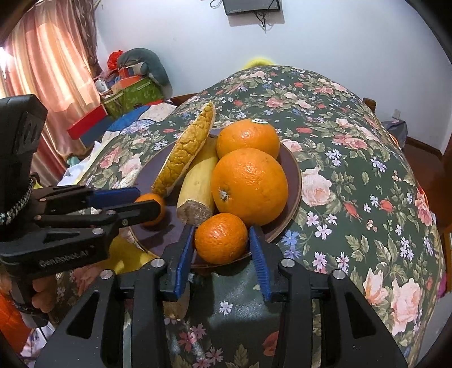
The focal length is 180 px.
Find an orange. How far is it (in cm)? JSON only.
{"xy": [248, 183], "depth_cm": 11.4}
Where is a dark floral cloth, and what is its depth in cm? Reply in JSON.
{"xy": [363, 220], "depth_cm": 12.8}
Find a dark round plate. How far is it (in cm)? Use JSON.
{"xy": [152, 239], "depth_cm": 15.2}
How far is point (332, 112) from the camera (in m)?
0.276
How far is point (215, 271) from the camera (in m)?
0.127
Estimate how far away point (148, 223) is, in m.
0.156
